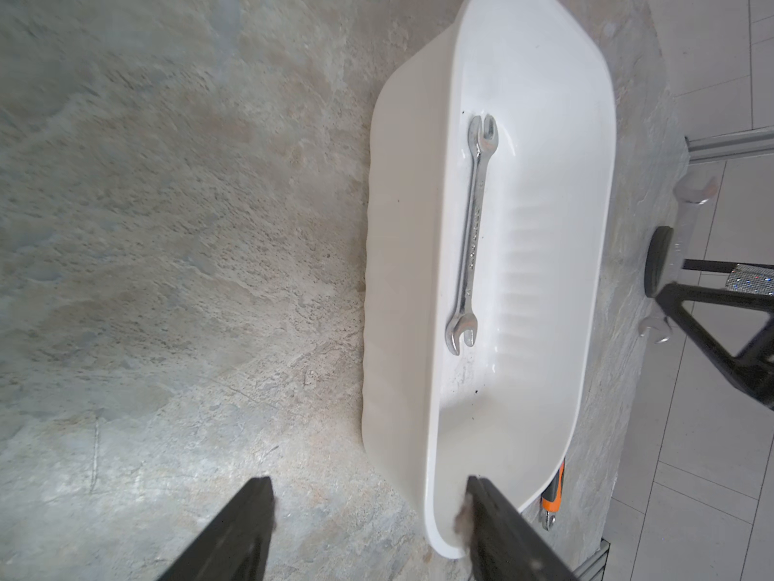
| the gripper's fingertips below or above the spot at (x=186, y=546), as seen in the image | above |
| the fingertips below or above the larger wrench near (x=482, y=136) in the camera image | below |
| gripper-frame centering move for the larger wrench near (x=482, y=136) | right: 3 inches; up: 3 inches |
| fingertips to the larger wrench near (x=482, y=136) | 8 inches |
